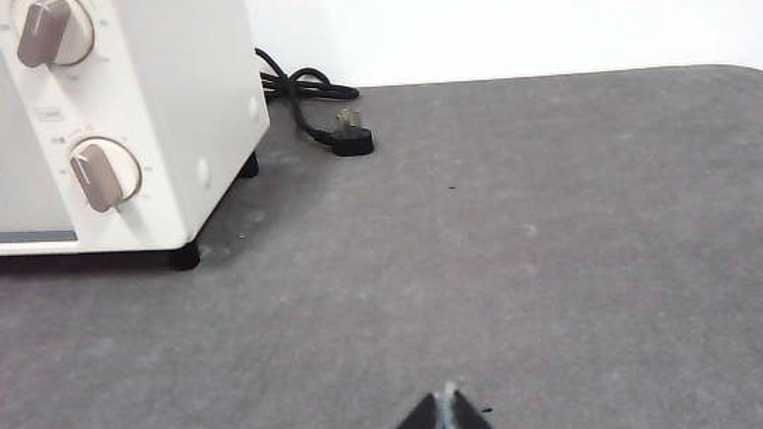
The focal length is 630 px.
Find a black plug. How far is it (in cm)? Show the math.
Position in the image: (351, 140)
Opposite edges: (333, 132), (371, 132)
Apparent size = 371 − 333 = 38 px
Physical size ≈ 3.4 cm
Distance from the camera = focal length × physical size ÷ apparent size = 630 × 3.4 ÷ 38 = 56.4 cm
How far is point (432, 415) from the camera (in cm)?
11.5
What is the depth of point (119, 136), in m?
0.33
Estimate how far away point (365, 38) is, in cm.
70.5
